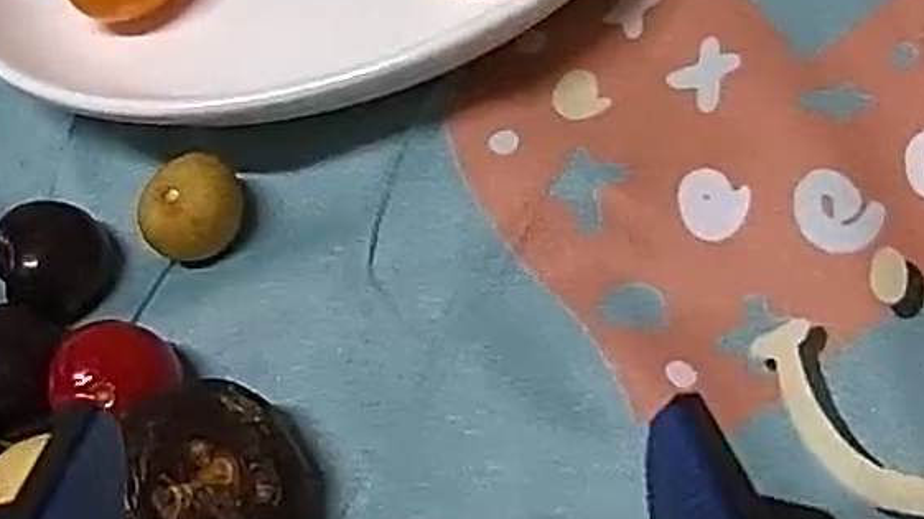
Question: is the tan round fruit located at <190, 208> over 4 cm wide
(Y/N)
Answer: N

Question: Can you estimate how far the oval white ceramic plate located at <308, 15> is from the tan round fruit located at <190, 208>?
Answer: 7 cm

Question: Please identify which of the oval white ceramic plate and the tan round fruit located at <190, 208> is nearest the camera.
Answer: The tan round fruit

